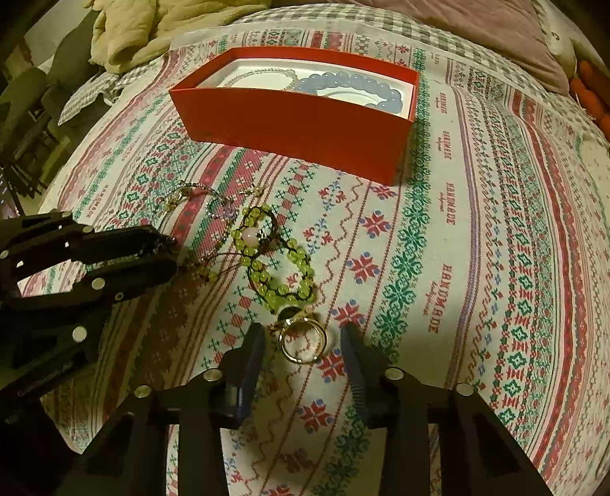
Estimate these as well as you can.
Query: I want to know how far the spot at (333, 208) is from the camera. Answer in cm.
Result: Somewhere near 15.0 cm.
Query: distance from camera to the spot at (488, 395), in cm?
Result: Roughly 9.0 cm.
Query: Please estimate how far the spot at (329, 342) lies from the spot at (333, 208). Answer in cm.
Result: Looks like 8.0 cm.
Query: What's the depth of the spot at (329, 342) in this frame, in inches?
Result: 4.6 in or so.
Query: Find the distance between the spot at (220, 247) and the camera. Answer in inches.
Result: 5.7 in from the camera.
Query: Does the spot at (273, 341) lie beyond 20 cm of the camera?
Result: No.
